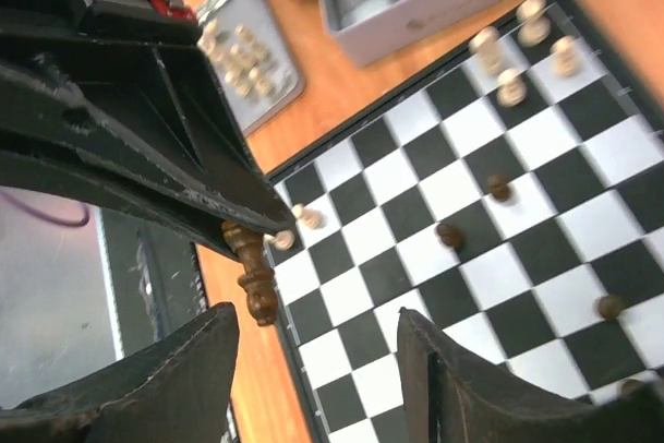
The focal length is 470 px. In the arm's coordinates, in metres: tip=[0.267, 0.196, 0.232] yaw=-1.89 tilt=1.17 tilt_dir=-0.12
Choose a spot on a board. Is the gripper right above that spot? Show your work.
Board: pixel (623, 223)
Going straight down, the gripper lands at: (450, 348)
Gap right in the image: about 0.114 m
Gap up in the image: about 0.072 m
Image right, in the arm's axes = (cos(yaw), sin(yaw)) = (cos(-1.89), sin(-1.89)) = (-0.314, -0.949)
Image up, in the arm's axes = (-sin(yaw), cos(yaw)) = (0.949, -0.314)
Move = gap right * image right + gap up * image up = 0.114 * (-0.314, -0.949) + 0.072 * (0.949, -0.314) = (0.033, -0.131) m
Goal = tip + move = (0.267, 0.196) + (0.033, -0.131) = (0.300, 0.065) m
Length of the move = sqrt(0.033^2 + (-0.131)^2) = 0.135 m
Lined up (within 0.02 m)? 0.135 >= 0.02, so no
